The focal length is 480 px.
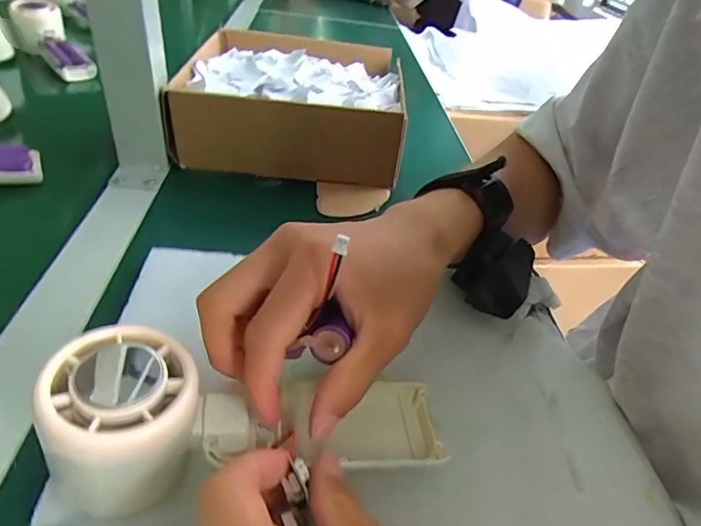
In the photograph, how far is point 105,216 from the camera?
14.29 inches

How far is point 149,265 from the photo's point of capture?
306 mm

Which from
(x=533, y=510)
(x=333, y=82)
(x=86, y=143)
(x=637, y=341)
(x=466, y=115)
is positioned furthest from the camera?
(x=466, y=115)

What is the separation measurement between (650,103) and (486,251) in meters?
0.115

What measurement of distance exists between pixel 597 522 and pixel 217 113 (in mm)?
374

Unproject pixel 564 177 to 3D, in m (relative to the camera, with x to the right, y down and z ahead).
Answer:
(0.151, -0.061, 0.337)

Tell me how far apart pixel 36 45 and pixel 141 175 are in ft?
1.141

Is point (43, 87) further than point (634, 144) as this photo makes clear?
Yes

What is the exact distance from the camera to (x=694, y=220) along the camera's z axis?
21.4 centimetres

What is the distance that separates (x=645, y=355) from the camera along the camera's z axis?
244mm

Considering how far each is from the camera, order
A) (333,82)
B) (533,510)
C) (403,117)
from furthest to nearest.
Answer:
(333,82)
(403,117)
(533,510)

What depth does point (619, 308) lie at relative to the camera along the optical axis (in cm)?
29.5

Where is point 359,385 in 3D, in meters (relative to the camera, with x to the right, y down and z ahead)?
(0.004, 0.052, 0.204)

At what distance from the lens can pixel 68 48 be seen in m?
0.587

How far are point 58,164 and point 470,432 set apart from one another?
740 mm

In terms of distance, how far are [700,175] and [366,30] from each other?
96.6 cm

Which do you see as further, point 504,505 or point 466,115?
point 466,115

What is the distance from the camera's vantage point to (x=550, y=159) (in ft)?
1.121

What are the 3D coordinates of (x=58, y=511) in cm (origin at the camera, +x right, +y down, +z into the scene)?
(-11.7, 9.9, 19.0)

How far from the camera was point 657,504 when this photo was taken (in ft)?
0.725

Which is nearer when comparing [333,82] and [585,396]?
[585,396]

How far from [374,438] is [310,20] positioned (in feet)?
3.831

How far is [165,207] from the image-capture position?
1.248ft
